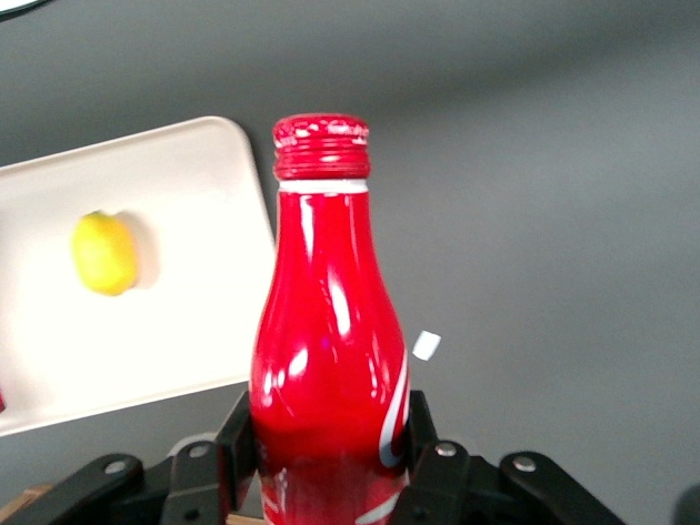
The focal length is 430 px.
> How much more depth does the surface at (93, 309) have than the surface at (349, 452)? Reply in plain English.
Around 327 millimeters deeper.
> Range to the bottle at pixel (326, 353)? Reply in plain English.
The camera is 106 millimeters from the bottle at pixel (326, 353).
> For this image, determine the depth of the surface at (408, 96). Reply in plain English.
Estimated at 422 millimeters.
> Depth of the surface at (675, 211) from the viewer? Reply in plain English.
Roughly 431 millimeters.
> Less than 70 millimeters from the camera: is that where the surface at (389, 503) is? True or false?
False
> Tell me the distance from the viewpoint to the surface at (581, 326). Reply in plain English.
The depth is 443 millimeters.
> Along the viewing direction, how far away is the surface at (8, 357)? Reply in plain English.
I'd say 441 millimeters.
